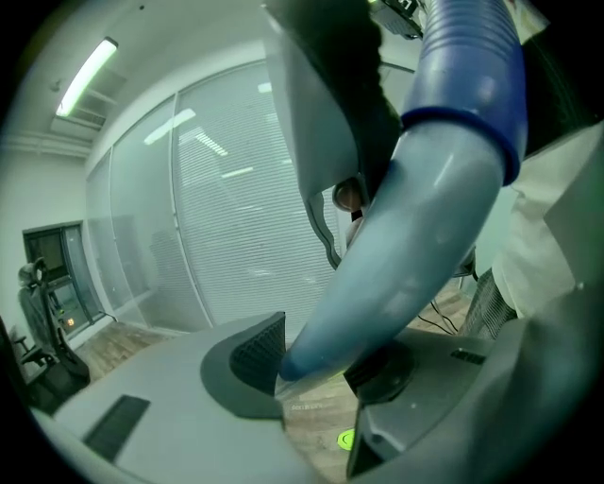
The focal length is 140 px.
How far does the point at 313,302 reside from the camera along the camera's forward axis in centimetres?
102.4

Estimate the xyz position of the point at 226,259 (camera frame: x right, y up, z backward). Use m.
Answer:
(-0.580, -0.131, -0.958)

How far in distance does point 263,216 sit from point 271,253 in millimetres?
254

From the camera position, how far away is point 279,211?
2.985 ft

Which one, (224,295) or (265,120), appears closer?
(265,120)

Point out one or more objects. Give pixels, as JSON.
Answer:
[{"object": "mop handle", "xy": [415, 237]}]

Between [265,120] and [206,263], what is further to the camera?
[206,263]

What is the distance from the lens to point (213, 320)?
1.057 metres

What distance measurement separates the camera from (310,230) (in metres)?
0.933

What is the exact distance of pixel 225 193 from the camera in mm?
881

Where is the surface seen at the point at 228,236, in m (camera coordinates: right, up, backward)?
(-0.546, 0.033, -0.931)

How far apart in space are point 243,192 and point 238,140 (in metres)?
0.385

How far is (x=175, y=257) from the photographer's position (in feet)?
3.093

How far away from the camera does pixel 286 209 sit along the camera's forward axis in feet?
2.982

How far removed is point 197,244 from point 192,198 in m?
0.352

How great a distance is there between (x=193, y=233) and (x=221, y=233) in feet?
0.821

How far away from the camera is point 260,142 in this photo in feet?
2.708
